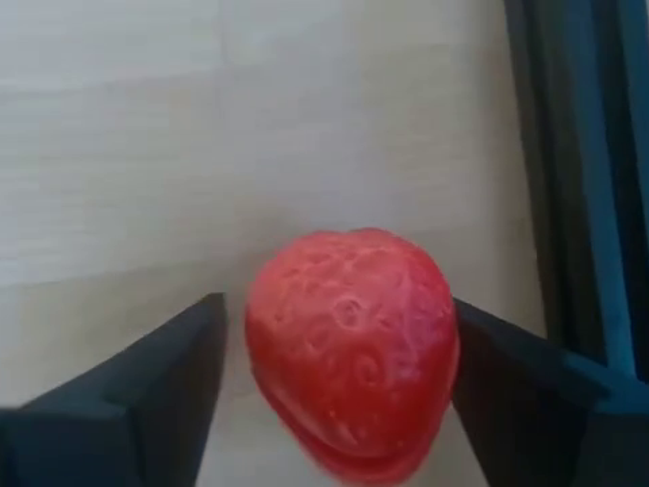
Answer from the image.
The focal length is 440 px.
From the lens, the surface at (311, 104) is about 4.4 inches away.
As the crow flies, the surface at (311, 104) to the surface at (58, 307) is 3.3 inches.
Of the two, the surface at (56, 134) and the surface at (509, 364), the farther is the surface at (56, 134).
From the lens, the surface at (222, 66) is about 4.4 inches away.
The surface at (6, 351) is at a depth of 4.3 inches.
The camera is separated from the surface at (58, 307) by 4.2 inches.
